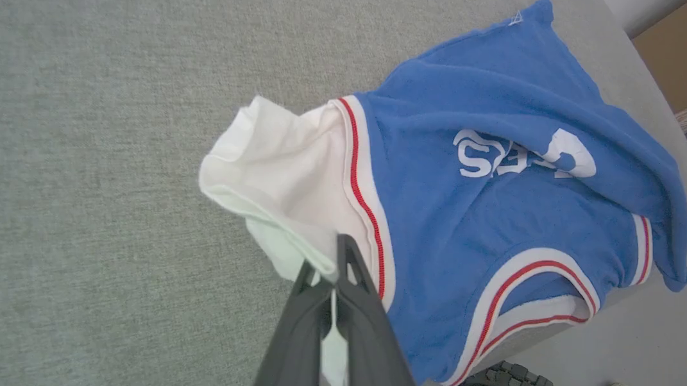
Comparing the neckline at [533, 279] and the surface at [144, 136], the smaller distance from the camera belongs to the surface at [144, 136].
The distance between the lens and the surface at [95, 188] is 137 mm.
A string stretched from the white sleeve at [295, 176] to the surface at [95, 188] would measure 88 mm.
